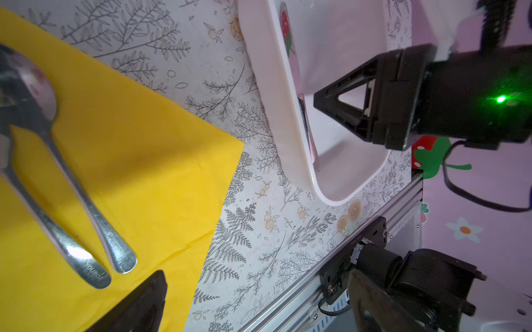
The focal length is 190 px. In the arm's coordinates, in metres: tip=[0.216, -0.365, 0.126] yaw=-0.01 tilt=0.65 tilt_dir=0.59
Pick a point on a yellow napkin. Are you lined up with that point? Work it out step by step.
Yellow napkin: at (152, 161)
Going straight down, the gripper lands at: (197, 216)
Offset right in the picture ≈ -0.037 m
Offset up in the picture ≈ 0.054 m
Picture right, in the arm's axes = (cos(yaw), sin(yaw)) = (cos(-0.01), sin(-0.01)) = (1.000, -0.010)
Picture up, in the arm's axes = (-sin(yaw), cos(yaw)) = (0.010, 1.000)
Move = offset right · picture right + offset up · picture up = -0.037 · (1.000, -0.010) + 0.054 · (0.010, 1.000) = (-0.036, 0.054) m
Target = tip + move = (0.216, -0.365) + (-0.036, 0.054) = (0.180, -0.311) m
Distance to move = √((-0.036)² + 0.054²) = 0.065 m
Lined up (within 0.02 m)? 0.065 ≥ 0.02, so no
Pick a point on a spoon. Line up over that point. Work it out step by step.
Spoon: at (78, 257)
Going straight down, the gripper lands at: (197, 216)
Offset right in the picture ≈ -0.090 m
Offset up in the picture ≈ -0.013 m
Picture right, in the arm's axes = (cos(yaw), sin(yaw)) = (cos(-0.01), sin(-0.01)) = (1.000, -0.010)
Picture up, in the arm's axes = (-sin(yaw), cos(yaw)) = (0.010, 1.000)
Move = offset right · picture right + offset up · picture up = -0.090 · (1.000, -0.010) + (-0.013) · (0.010, 1.000) = (-0.090, -0.012) m
Target = tip + move = (0.216, -0.365) + (-0.090, -0.012) = (0.126, -0.377) m
Distance to move = √((-0.090)² + (-0.012)²) = 0.091 m
Lined up before moving (within 0.02 m)? 0.091 ≥ 0.02, so no
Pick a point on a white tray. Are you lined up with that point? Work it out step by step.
White tray: at (339, 29)
Going straight down, the gripper lands at: (197, 216)
Offset right in the picture ≈ 0.193 m
Offset up in the picture ≈ 0.215 m
Picture right, in the arm's axes = (cos(yaw), sin(yaw)) = (cos(-0.01), sin(-0.01)) = (1.000, -0.010)
Picture up, in the arm's axes = (-sin(yaw), cos(yaw)) = (0.010, 1.000)
Move = offset right · picture right + offset up · picture up = 0.193 · (1.000, -0.010) + 0.215 · (0.010, 1.000) = (0.195, 0.213) m
Target = tip + move = (0.216, -0.365) + (0.195, 0.213) = (0.411, -0.152) m
Distance to move = √(0.195² + 0.213²) = 0.289 m
Lined up (within 0.02 m)? 0.289 ≥ 0.02, so no
